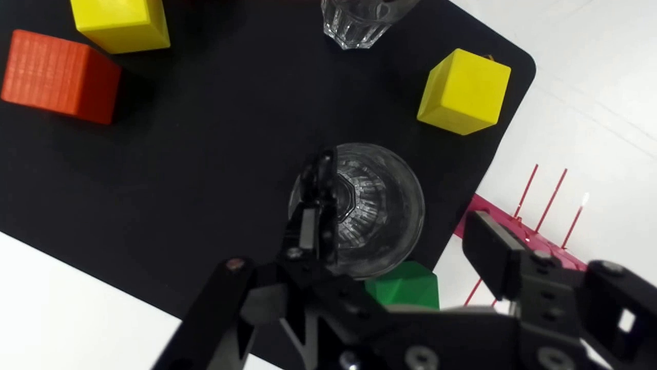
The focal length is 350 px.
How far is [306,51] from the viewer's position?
1.029 feet

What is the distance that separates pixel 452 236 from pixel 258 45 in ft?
0.821

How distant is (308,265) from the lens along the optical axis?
0.367 ft

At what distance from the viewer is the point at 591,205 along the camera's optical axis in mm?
354

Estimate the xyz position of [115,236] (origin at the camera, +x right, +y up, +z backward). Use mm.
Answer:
(-176, -44, -298)

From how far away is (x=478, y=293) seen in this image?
0.341m

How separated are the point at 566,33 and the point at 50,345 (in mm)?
549

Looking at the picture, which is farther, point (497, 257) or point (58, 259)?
point (58, 259)

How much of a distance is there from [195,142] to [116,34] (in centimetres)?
9.6

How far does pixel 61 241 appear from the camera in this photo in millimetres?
293

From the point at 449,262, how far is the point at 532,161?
0.424ft

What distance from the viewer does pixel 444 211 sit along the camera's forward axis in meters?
0.333

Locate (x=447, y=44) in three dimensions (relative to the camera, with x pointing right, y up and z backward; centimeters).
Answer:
(11.7, 13.1, -33.0)

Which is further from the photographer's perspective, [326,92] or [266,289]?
[326,92]

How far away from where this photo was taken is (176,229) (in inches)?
11.95

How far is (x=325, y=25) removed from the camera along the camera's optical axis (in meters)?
0.306

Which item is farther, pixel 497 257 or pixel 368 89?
pixel 368 89
